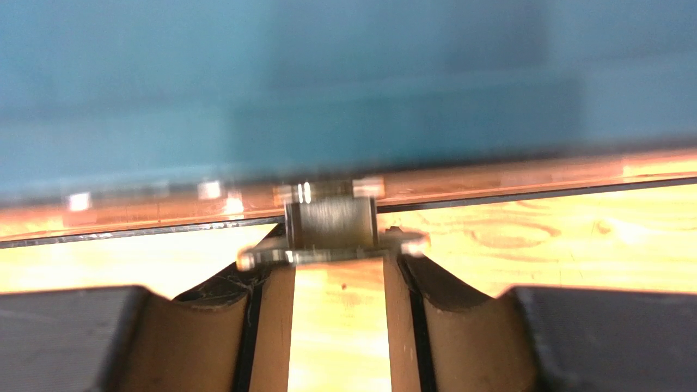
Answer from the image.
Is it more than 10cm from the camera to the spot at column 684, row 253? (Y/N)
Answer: Y
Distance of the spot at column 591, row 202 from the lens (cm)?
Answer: The camera is 19.7cm from the spot at column 591, row 202.
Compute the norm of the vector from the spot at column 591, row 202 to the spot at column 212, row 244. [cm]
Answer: Around 21.6cm.
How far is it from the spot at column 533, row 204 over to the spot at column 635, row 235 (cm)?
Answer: About 6.0cm apart.
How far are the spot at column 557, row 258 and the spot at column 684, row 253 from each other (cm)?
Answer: 7.1cm
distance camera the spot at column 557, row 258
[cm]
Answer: About 19.7cm.
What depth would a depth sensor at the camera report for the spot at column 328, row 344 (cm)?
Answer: Its depth is about 19.6cm.
